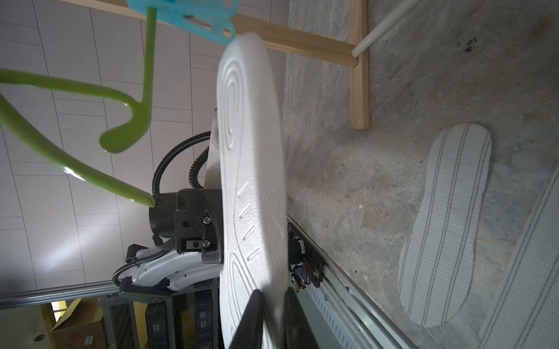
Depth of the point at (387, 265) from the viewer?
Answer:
28.9 cm, roughly.
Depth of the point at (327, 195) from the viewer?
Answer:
I'd estimate 43.3 cm.
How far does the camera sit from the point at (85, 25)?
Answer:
It's roughly 54.2 cm from the lens.
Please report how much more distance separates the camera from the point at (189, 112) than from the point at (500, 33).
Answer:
My estimate is 49.3 cm.
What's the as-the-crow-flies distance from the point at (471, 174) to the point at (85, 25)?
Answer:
Around 89.0 cm, point to point.
